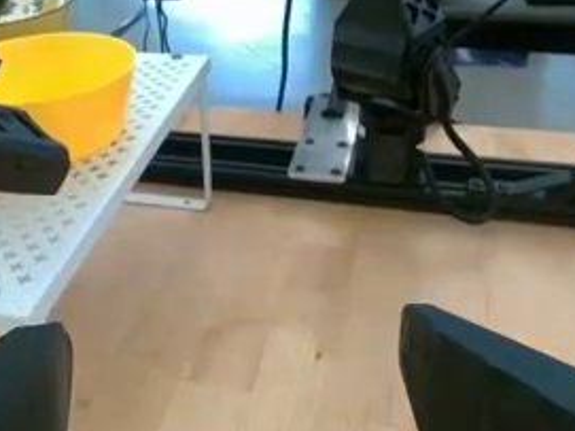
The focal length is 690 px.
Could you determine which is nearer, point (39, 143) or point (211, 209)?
point (39, 143)

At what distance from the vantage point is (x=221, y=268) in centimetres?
52.8

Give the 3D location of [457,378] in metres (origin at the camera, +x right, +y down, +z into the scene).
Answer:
(0.021, 0.021, 0.094)

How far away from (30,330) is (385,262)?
1.527 feet

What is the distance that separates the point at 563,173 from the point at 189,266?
30.9cm

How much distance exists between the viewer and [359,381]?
0.439m

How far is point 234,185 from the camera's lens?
0.626 metres

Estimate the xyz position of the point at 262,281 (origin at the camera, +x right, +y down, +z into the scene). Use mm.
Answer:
(-21, 49, 518)

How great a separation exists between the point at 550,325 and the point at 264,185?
25.3cm

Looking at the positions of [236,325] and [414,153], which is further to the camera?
[414,153]

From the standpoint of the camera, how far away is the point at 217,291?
505 millimetres

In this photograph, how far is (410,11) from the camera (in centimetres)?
53.2

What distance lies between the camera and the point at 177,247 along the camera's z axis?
21.68 inches

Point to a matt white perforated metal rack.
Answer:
(3, 226)

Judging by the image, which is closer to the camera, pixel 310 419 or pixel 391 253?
pixel 310 419

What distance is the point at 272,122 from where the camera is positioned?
29.21 inches

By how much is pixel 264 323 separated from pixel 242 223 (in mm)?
125

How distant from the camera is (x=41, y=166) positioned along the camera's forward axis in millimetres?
248
